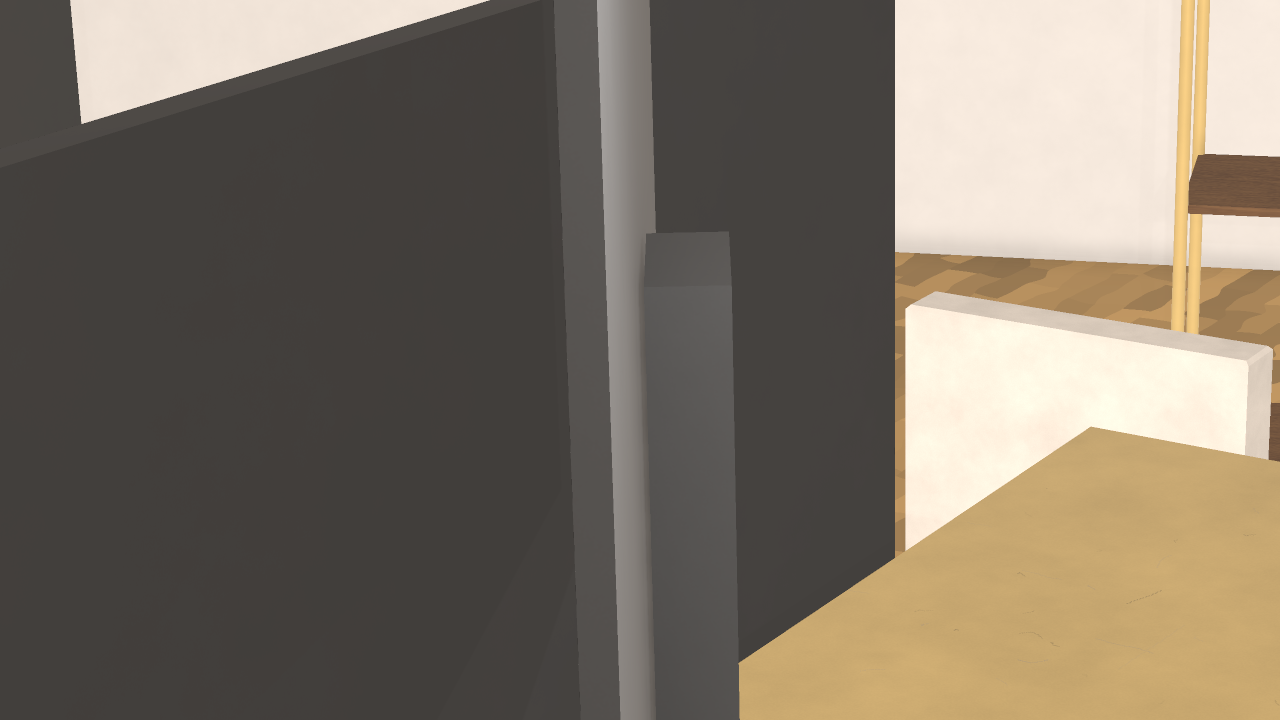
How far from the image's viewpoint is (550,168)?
1297 millimetres

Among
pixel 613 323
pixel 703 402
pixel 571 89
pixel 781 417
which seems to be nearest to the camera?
pixel 571 89

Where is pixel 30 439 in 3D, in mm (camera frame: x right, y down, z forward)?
(-220, 29, 1054)

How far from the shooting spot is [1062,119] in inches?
156.72

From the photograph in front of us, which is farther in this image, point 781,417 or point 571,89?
point 781,417

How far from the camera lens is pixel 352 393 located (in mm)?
1205

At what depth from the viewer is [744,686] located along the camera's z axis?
1.233 meters

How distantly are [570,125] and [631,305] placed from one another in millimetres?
201

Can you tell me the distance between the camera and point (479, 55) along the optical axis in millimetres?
1240

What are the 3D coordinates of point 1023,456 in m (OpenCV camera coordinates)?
(0.379, 0.095, 2.883)

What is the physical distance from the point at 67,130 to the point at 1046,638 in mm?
482

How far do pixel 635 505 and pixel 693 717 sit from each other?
148mm

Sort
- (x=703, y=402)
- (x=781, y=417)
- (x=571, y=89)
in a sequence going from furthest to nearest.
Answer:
1. (x=781, y=417)
2. (x=703, y=402)
3. (x=571, y=89)

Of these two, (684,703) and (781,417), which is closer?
(684,703)

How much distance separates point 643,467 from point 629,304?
125 mm

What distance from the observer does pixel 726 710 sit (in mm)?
872

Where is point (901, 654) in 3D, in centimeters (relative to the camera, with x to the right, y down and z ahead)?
(11.3, 12.7, 126.0)

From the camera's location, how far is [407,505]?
1248 mm

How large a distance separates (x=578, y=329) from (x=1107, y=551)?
0.838 meters

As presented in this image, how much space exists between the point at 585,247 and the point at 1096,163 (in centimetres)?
349.8

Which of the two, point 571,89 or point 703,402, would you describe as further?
point 703,402

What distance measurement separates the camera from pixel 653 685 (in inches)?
36.17

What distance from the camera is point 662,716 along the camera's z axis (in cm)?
87.3
